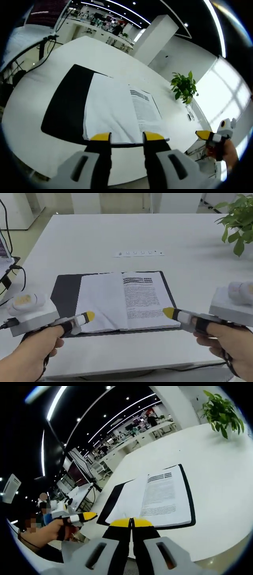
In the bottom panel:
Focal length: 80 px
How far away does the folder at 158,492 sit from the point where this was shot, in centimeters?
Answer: 32.8cm
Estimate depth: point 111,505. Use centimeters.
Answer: 47.9cm
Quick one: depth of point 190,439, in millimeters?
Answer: 475mm
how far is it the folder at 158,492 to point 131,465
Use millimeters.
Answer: 511mm
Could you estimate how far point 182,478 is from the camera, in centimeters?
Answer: 30.3cm
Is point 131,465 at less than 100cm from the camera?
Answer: yep
